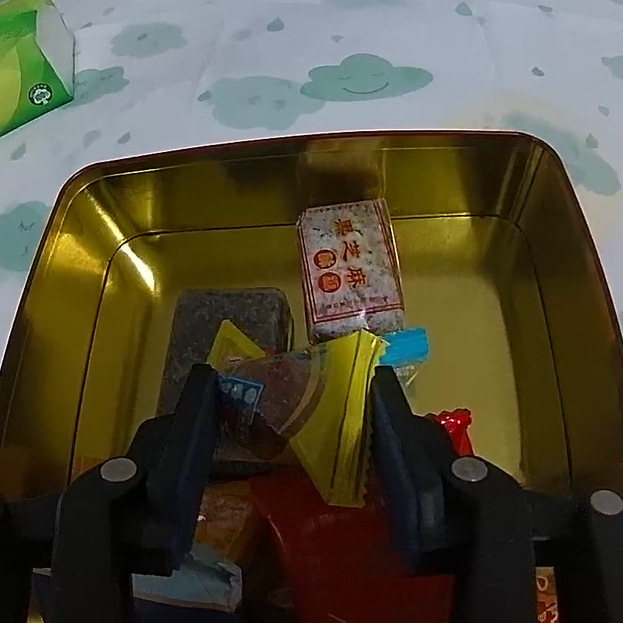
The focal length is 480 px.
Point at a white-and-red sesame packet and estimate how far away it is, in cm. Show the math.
Position in the image: (352, 268)
Edge pixels: (303, 276), (397, 263)
Size in pixels = sqrt((397 - 303)**2 + (276 - 263)**2) = 95 px
Physical size ~ 3.1 cm
Distance = focal length * physical size / size in pixels = 480 * 3.1 / 95 = 15.7 cm
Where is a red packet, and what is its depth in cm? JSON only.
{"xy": [370, 606], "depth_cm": 8.9}
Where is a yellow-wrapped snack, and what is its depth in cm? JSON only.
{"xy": [313, 398], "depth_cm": 10.6}
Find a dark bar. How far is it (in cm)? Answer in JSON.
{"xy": [201, 329], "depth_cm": 14.7}
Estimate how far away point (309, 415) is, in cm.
10.5
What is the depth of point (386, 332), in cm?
14.3
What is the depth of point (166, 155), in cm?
16.3
